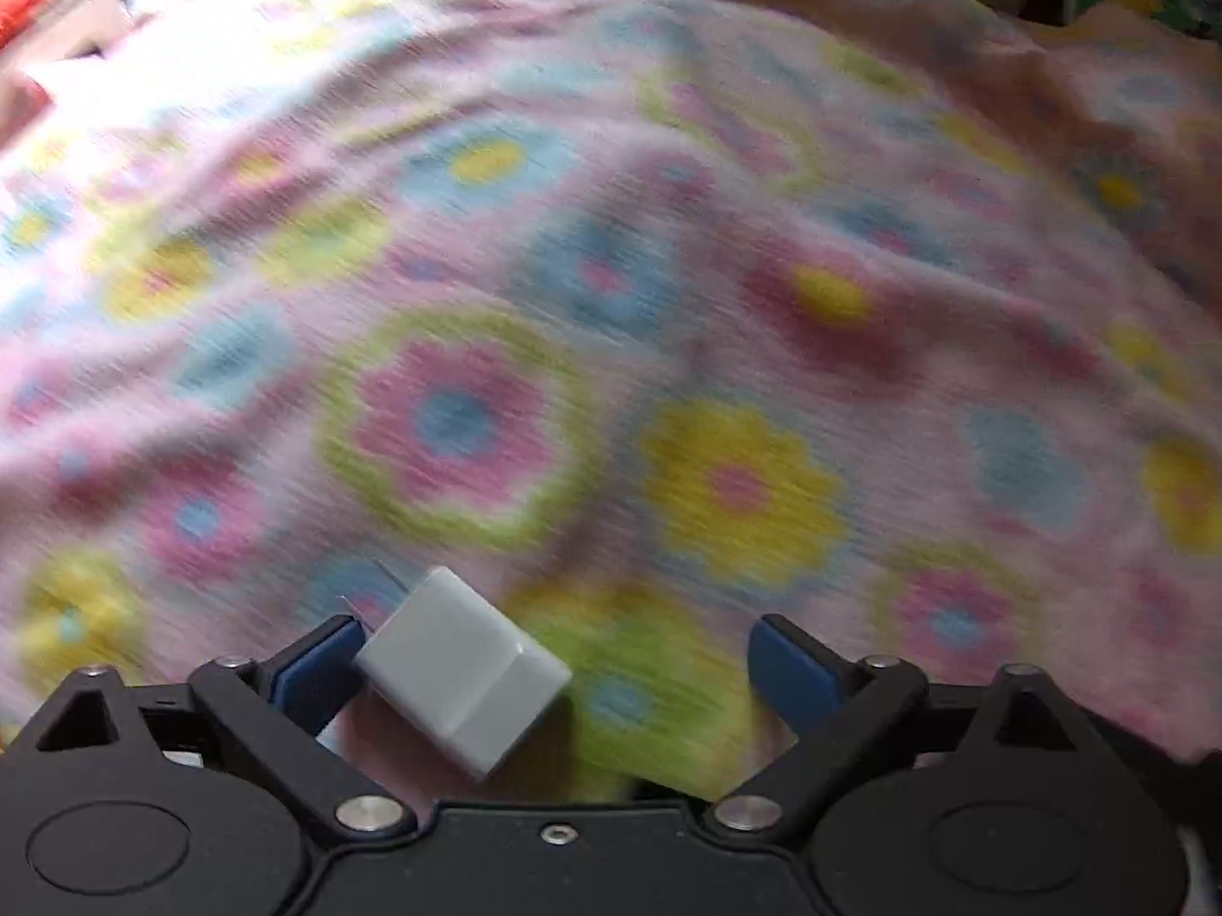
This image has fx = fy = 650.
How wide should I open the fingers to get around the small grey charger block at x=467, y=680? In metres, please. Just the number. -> 0.037
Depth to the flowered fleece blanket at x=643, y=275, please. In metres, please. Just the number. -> 0.187
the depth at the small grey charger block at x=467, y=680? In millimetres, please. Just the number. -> 125
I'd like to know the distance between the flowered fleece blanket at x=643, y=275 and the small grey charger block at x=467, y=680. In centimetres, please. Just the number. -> 12.7
